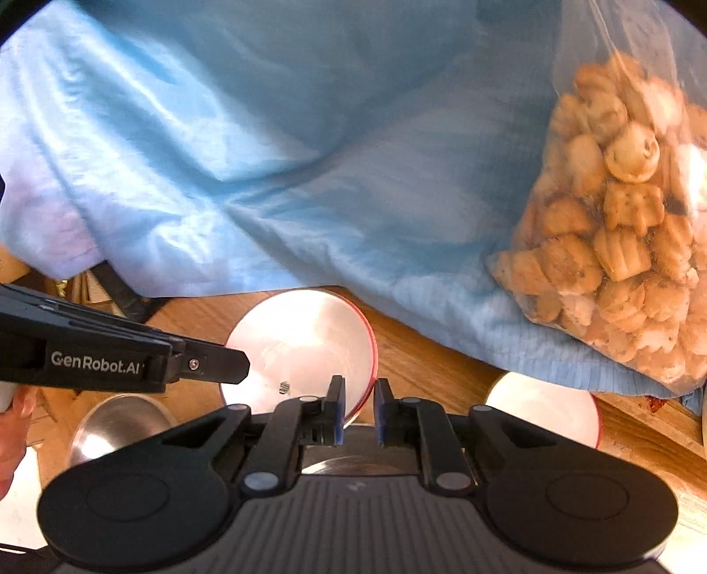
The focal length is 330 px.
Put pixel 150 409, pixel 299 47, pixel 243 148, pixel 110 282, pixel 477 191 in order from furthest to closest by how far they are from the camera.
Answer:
pixel 110 282 → pixel 243 148 → pixel 477 191 → pixel 150 409 → pixel 299 47

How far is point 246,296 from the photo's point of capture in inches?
12.03

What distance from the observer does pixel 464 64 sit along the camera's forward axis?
16.5 cm

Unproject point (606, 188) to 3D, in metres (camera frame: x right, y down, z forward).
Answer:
(0.101, -0.046, 0.099)

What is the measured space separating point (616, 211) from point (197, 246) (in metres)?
0.33

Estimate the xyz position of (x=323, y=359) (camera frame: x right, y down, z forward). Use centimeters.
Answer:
(-1.7, 2.9, 16.5)

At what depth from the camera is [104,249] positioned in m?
0.23

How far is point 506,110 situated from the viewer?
171mm

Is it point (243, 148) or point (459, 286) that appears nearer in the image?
point (459, 286)

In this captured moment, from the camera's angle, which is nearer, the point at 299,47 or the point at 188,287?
the point at 299,47

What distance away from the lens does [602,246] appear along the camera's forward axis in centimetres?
11.3

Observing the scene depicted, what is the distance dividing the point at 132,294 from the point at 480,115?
1.213 feet

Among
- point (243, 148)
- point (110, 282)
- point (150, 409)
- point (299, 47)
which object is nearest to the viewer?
point (299, 47)

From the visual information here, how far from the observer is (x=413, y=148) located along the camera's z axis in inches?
8.67

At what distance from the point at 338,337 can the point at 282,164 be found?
0.545 ft

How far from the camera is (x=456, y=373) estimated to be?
235mm

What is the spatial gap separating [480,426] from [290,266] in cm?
24.1

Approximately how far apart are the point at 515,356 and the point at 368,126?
0.19 m

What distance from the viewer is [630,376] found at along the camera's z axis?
0.452ft

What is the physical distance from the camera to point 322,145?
0.24 meters

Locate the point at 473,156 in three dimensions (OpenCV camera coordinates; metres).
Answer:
(0.079, -0.100, 0.202)

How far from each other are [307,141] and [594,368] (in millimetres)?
255

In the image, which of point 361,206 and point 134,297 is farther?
point 134,297
